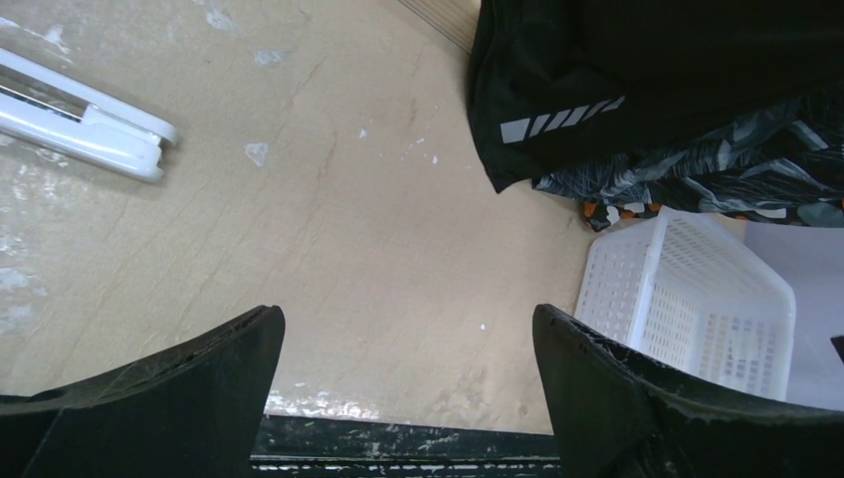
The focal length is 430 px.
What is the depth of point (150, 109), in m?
0.27
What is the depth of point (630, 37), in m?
0.31
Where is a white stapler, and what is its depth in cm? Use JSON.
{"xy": [109, 134], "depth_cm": 23.6}
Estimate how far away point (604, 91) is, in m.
0.35
